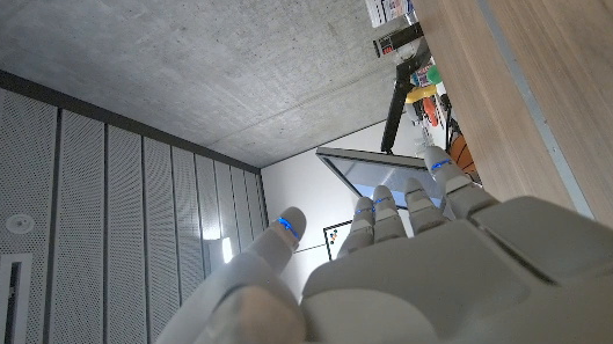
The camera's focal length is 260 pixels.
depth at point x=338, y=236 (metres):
2.06
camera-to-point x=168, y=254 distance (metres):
1.61
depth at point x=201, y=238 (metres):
1.85
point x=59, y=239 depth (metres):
1.18
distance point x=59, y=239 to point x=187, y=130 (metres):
0.90
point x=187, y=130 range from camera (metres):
1.88
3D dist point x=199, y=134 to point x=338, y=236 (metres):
1.28
